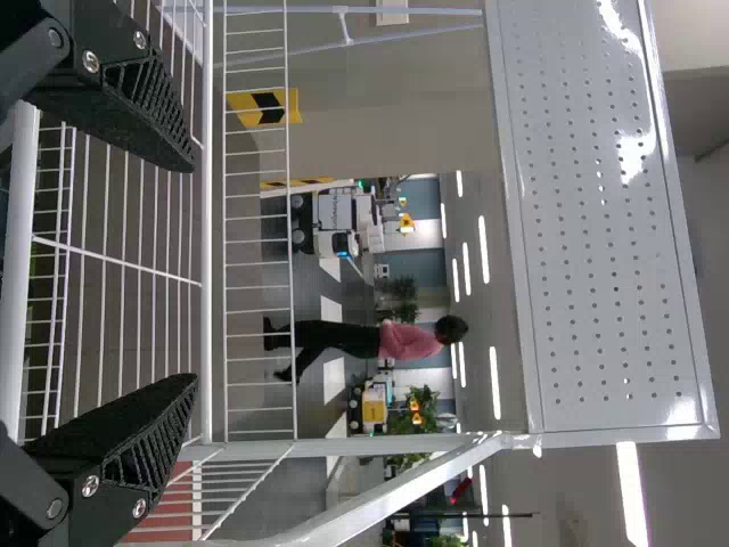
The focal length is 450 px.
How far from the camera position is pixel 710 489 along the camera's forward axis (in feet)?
7.804

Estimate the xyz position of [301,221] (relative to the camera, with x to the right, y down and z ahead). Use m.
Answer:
(-0.697, -0.502, 4.590)

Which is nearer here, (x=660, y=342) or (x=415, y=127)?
(x=660, y=342)

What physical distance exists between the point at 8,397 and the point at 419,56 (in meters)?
1.654

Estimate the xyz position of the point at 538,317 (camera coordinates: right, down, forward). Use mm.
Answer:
(179, 50, 476)

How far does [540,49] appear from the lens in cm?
52.2

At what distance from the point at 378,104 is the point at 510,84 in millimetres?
1188

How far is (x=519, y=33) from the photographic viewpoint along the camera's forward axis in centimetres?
52.6

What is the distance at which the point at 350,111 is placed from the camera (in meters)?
1.673

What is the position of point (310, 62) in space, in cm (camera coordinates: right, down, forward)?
(-21.9, -77.3, 165.2)

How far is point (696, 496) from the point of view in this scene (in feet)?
8.177

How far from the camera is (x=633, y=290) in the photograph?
1.563 ft

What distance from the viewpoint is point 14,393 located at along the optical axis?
24.9 cm

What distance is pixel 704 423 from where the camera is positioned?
45.3 cm

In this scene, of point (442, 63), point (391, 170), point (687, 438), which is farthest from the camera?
point (391, 170)

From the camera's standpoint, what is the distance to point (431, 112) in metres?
1.709

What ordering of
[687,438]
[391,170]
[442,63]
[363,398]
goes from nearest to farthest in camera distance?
[687,438]
[442,63]
[391,170]
[363,398]

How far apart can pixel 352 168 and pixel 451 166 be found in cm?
49.5

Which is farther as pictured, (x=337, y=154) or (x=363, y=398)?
(x=363, y=398)

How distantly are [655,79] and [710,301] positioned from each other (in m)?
2.246

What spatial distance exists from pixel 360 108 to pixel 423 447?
4.677 ft

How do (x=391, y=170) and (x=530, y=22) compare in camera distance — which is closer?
(x=530, y=22)

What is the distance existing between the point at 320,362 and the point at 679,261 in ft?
18.487
